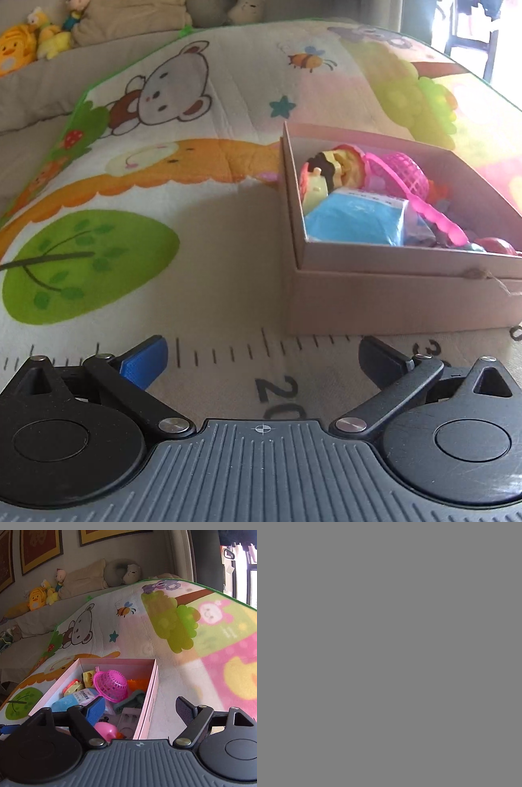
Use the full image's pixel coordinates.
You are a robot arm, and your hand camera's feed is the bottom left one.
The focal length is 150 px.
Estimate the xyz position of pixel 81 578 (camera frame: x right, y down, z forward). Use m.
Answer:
(-0.425, -0.714, 1.124)

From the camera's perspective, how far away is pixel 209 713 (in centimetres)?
7.6

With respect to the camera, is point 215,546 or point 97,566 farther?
point 97,566

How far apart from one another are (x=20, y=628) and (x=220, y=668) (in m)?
1.872

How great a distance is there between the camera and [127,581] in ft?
3.527

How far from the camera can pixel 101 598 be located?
664 millimetres

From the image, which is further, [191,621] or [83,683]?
[191,621]

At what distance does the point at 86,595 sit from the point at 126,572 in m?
0.379

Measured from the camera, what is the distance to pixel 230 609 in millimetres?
338

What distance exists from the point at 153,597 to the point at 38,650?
82.7 centimetres

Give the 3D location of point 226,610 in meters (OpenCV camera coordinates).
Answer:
(0.284, -0.145, 0.344)

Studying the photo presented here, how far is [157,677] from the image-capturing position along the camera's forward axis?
11.69 inches

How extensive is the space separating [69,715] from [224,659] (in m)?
0.342

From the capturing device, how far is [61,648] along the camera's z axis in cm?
71.7

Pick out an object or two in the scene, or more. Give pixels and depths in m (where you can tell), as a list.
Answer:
- box (150,694)
- mat (207,656): 0.328 m

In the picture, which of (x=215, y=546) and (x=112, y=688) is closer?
(x=112, y=688)

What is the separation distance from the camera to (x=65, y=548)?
43.09 inches

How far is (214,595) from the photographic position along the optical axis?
37.9 centimetres
